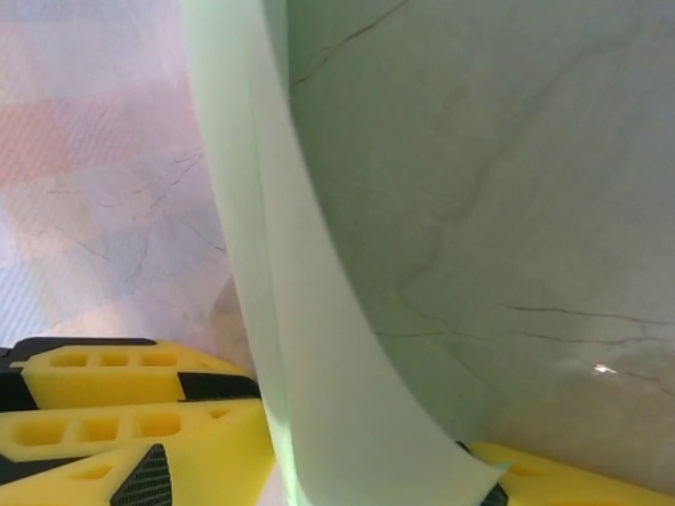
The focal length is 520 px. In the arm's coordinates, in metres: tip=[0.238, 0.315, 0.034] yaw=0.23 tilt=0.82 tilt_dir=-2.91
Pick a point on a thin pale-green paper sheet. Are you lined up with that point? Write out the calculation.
Thin pale-green paper sheet: at (382, 490)
Spot straight below the gripper: (362, 428)
Offset right in the image ≈ 0.008 m
Offset up in the image ≈ -0.008 m
Image right, in the arm's axes = (cos(yaw), sin(yaw)) = (cos(0.23), sin(0.23)) = (0.974, 0.228)
Image up, in the arm's axes = (-sin(yaw), cos(yaw)) = (-0.228, 0.974)
Move = offset right × image right + offset up × image up = 0.008 × (0.974, 0.228) + (-0.008) × (-0.228, 0.974) = (0.010, -0.006) m
New position = tip + move = (0.238, 0.315) + (0.010, -0.006) = (0.248, 0.309) m
Distance to move = √(0.010² + (-0.006)²) = 0.012 m
Lined up (within 0.02 m)? 0.012 < 0.02, so yes
